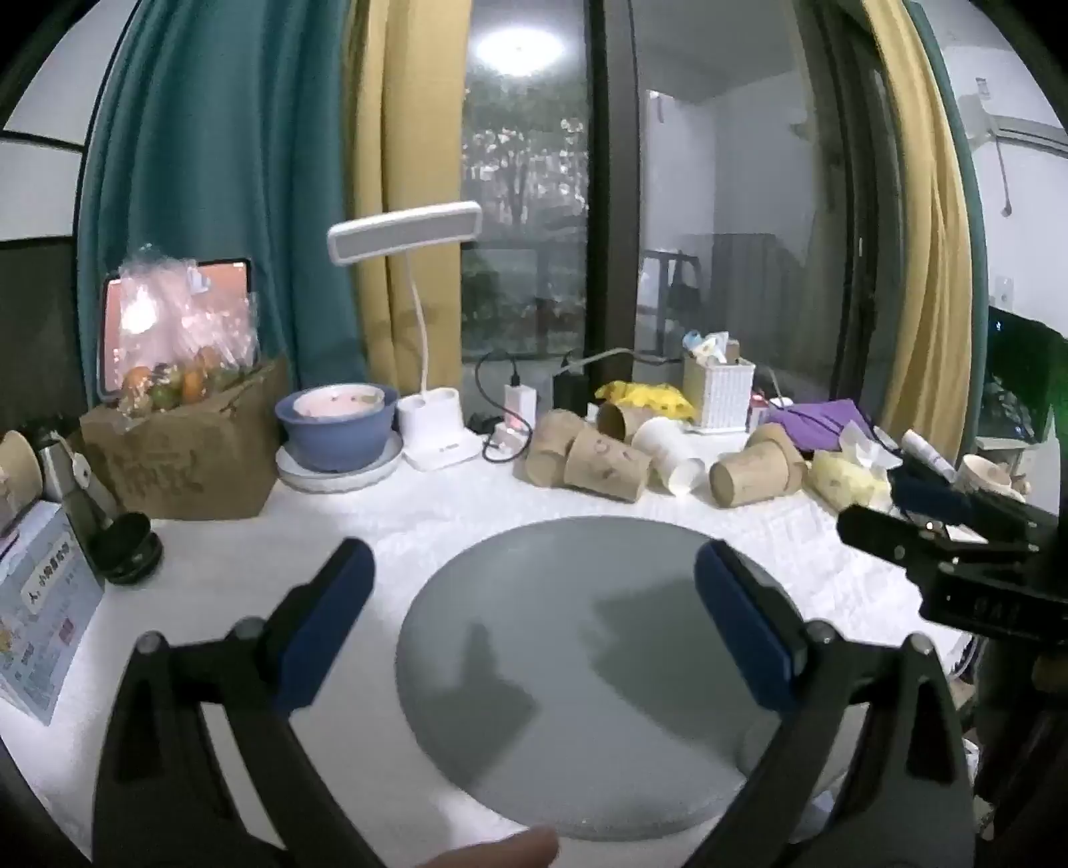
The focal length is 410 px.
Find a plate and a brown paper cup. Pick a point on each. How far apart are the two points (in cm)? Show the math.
Plate: at (298, 477), depth: about 43.0 cm
Brown paper cup: at (609, 468), depth: about 43.8 cm
Offset across the image: about 36.3 cm
Depth offset = 43.8 - 43.0 = 0.8 cm
Total distance = sqrt(offset across the image^2 + depth offset^2) = sqrt(36.3^2 + 0.8^2) = 36.3 cm
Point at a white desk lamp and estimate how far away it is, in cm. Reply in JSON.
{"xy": [435, 435], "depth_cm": 55.0}
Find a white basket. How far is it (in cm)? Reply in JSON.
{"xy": [721, 390], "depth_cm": 60.1}
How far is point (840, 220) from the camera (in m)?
0.84
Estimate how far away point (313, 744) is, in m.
0.17
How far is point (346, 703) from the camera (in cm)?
20.1
